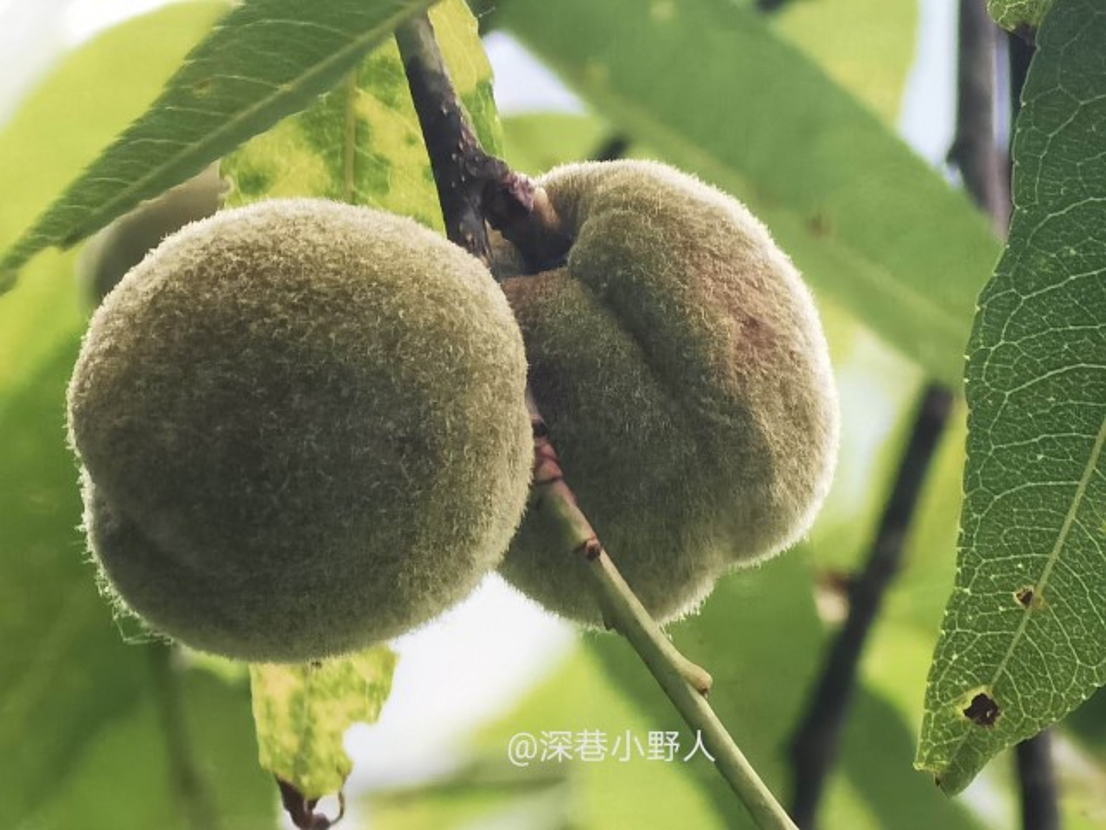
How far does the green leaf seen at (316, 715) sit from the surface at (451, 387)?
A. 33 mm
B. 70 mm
B. 70 mm
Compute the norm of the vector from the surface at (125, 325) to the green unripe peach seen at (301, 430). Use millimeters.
17 mm
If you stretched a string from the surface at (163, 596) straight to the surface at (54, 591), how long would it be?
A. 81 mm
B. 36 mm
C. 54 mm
A. 81 mm
